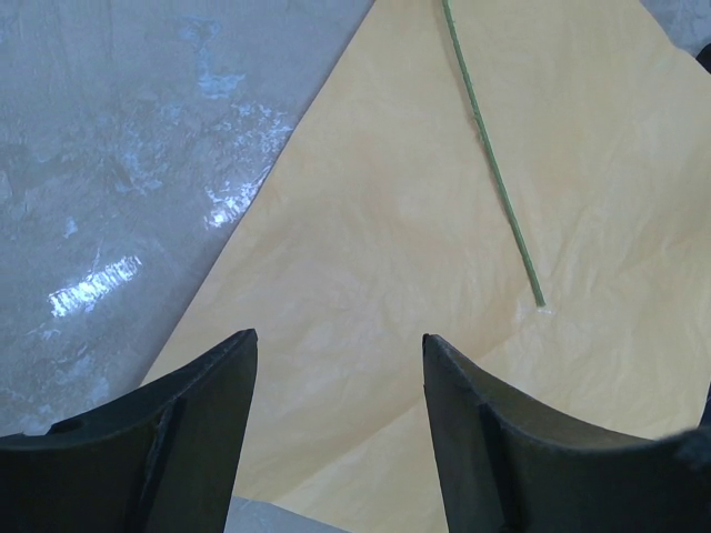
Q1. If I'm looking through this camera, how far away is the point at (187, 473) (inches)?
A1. 3.5 inches.

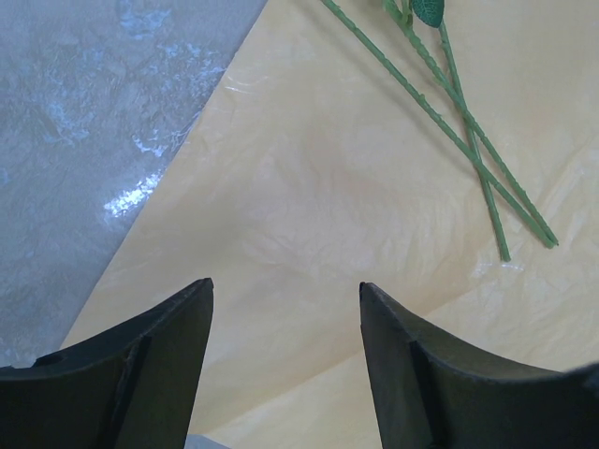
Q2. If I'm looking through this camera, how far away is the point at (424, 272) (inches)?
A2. 11.6 inches.

